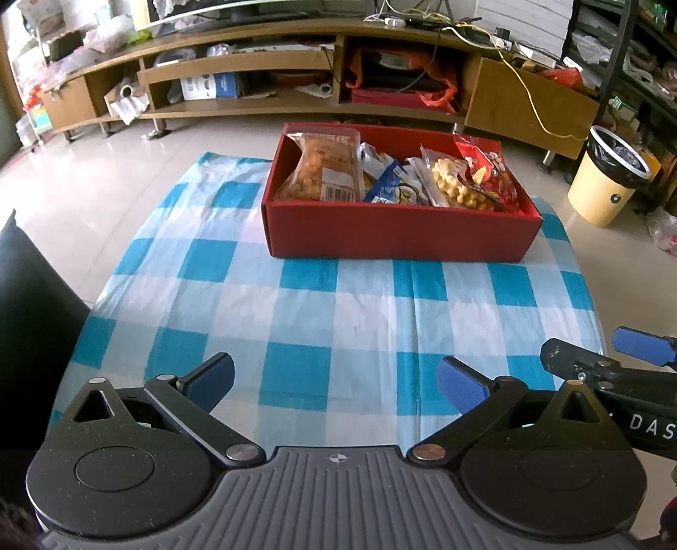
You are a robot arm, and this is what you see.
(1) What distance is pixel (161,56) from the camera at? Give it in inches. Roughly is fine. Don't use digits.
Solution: Twenty-nine inches
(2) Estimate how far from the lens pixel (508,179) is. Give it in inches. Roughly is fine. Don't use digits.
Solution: Twelve inches
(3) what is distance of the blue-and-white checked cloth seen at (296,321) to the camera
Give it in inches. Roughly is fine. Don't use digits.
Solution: Eleven inches
